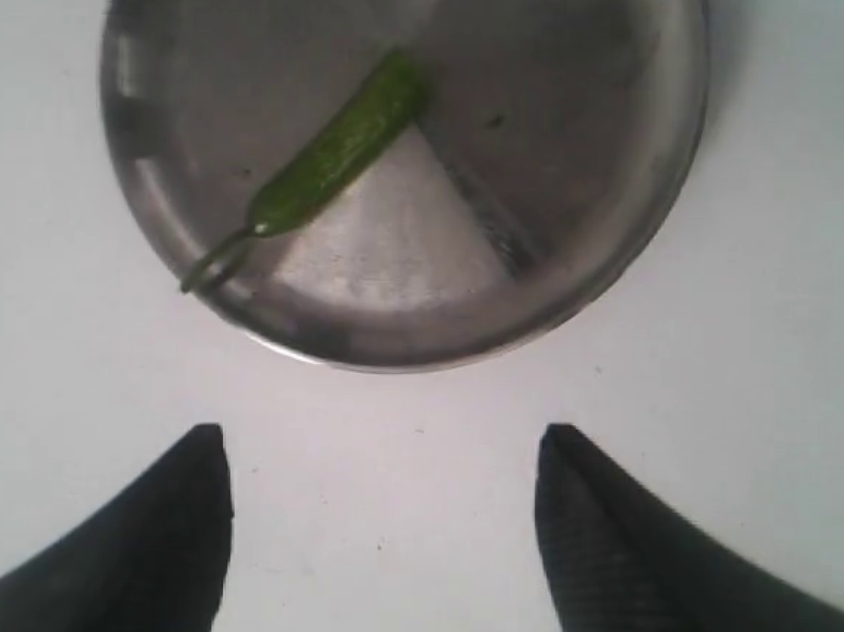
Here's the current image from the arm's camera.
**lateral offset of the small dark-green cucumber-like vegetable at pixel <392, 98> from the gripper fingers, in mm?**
Right by 6 millimetres.

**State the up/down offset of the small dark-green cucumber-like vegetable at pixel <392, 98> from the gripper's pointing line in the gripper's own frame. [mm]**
Up by 40 millimetres.

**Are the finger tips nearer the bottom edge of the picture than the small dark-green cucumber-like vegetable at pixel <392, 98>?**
Yes.

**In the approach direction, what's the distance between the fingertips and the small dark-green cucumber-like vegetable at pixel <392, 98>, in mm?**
208 millimetres.

